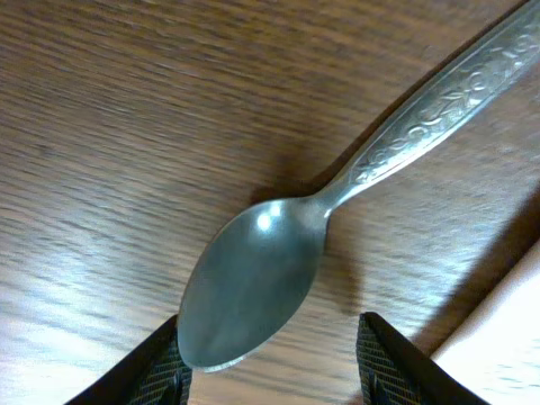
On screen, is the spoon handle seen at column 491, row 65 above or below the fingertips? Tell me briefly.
In the photo, the spoon handle seen at column 491, row 65 is above the fingertips.

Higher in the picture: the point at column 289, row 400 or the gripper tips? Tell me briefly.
In the picture, the gripper tips appear higher than the point at column 289, row 400.

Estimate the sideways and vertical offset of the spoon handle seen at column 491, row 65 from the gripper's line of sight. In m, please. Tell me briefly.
Adjust 0.044 m to the right and 0.065 m up.

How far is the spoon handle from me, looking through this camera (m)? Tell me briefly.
Around 0.073 m.

